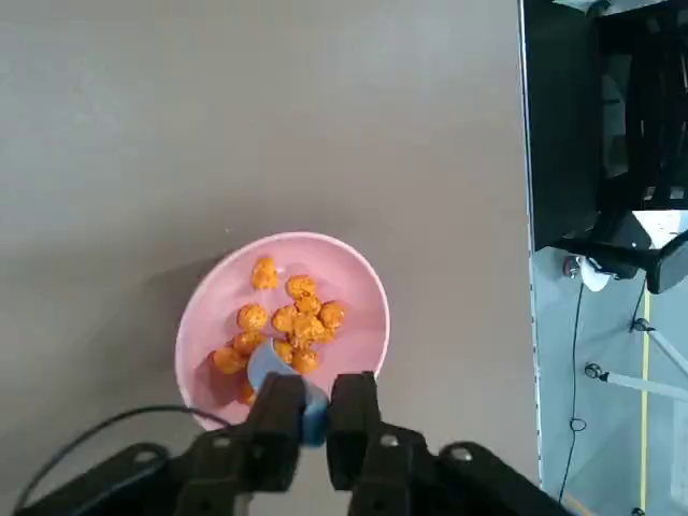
1. How much distance lies between the pink bowl at (224, 306) and point (482, 230), point to point?
25.5 centimetres.
2. Determine whether point (301, 23) is positioned at a distance of less than 10 centimetres from the camera.
Nope.
3. Which has the larger depth value, the popcorn at (306, 326) or point (516, 318)?
Point (516, 318).
4. If I'm looking through this camera, how far away is the pink bowl at (224, 306)?
26.8 centimetres.
